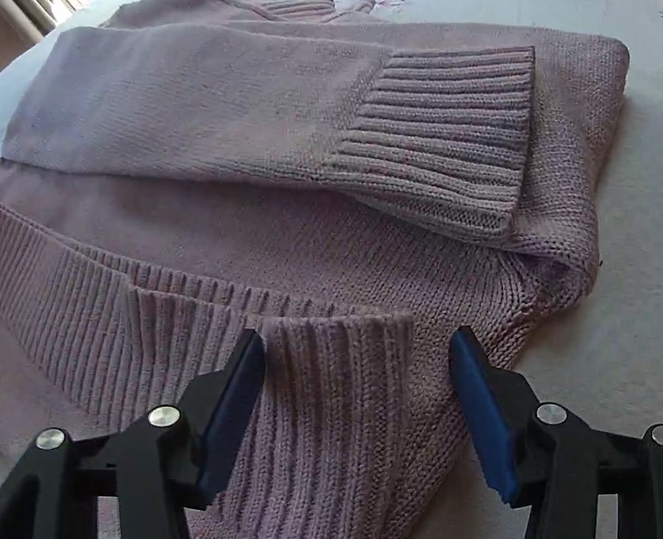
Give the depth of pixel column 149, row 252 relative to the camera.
The depth is 19.3 cm.
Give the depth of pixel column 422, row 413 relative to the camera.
The depth is 11.5 cm.
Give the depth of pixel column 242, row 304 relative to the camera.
The depth is 15.5 cm.
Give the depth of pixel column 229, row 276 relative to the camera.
The depth is 16.8 cm.
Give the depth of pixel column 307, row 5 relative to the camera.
The depth is 33.5 cm.
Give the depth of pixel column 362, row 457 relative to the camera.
The depth is 10.9 cm.
